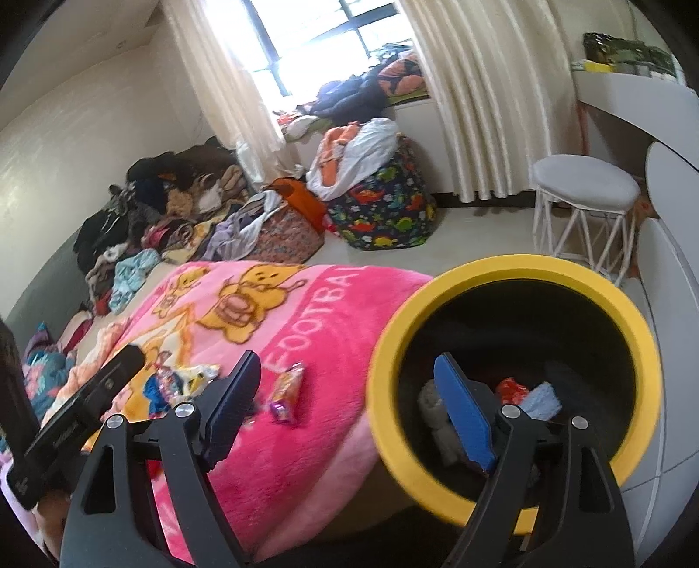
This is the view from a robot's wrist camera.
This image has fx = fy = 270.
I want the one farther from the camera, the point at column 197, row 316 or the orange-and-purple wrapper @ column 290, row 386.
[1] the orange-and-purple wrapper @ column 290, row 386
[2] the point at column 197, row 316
[2] the point at column 197, row 316
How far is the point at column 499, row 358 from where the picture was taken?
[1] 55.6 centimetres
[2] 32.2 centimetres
[2] 32.2 centimetres
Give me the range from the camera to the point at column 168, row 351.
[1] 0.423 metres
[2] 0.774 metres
[1] 0.423 metres
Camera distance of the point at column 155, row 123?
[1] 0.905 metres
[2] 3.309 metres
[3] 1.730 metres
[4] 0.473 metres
[3] 1.730 metres
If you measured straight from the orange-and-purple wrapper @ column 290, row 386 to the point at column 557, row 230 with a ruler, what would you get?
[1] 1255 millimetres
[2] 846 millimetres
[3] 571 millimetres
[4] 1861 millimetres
[1] 1255 millimetres
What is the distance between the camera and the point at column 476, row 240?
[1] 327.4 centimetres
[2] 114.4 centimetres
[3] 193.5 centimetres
[2] 114.4 centimetres
